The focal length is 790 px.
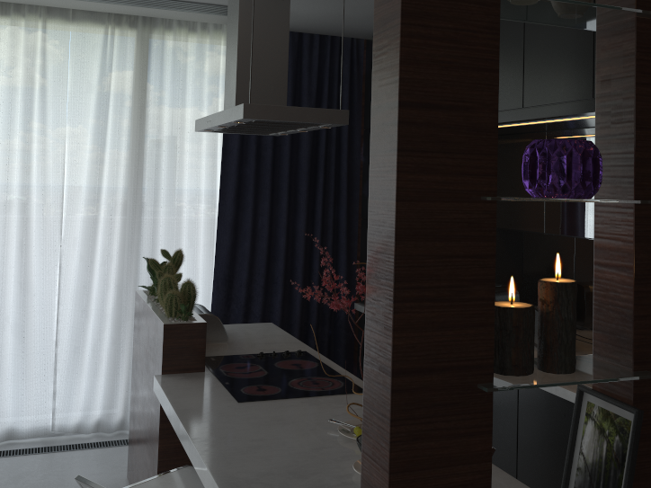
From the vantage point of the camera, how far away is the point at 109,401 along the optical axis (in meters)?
5.04

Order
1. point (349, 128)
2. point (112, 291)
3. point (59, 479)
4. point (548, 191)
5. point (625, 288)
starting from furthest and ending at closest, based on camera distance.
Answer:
point (349, 128) > point (112, 291) > point (59, 479) > point (625, 288) > point (548, 191)

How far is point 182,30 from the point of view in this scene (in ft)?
16.3

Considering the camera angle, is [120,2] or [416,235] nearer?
[416,235]

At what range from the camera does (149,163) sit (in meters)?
5.02

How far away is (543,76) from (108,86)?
2.71 meters

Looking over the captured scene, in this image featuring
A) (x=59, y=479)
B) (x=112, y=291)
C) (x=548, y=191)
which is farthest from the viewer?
(x=112, y=291)

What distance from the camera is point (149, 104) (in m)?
4.99

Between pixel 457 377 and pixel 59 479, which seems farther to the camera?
pixel 59 479

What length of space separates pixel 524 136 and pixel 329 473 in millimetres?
2628

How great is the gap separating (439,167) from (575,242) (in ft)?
10.7

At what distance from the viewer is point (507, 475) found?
2.29m

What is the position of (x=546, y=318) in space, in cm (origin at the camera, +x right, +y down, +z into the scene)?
(37, 12, 134)

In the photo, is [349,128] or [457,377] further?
[349,128]

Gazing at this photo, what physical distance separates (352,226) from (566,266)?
4.11 metres

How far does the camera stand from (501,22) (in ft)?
12.1

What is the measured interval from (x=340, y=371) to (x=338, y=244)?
2.04m

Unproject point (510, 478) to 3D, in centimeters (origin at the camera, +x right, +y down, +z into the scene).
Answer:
(51, 64, 227)

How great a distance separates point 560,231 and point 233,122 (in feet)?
5.99

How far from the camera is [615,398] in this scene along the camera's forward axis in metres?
1.41

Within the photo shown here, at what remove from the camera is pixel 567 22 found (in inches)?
54.5

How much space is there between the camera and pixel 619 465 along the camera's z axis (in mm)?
1374

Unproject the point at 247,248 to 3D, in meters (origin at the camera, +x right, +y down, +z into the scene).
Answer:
(-0.50, 0.02, 5.18)
